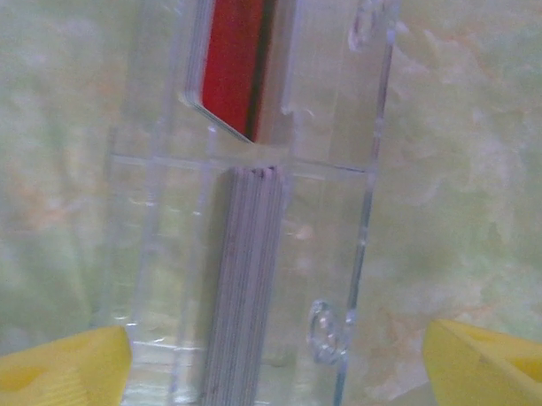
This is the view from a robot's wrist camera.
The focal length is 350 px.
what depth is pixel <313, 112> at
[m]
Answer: 0.188 metres
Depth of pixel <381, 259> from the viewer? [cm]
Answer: 19.0 centimetres
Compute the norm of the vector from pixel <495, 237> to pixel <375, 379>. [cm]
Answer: 10.5 centimetres
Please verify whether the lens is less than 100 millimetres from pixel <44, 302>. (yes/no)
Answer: no
